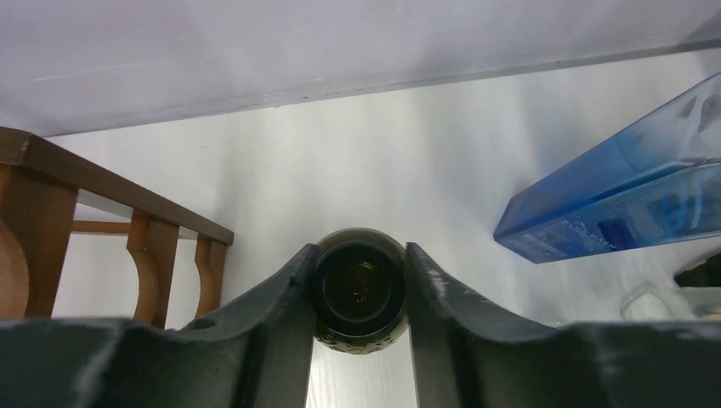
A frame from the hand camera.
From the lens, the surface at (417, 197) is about 421 millimetres away.
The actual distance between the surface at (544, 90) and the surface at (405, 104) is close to 178 millimetres.
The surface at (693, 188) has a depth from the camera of 178 millimetres.
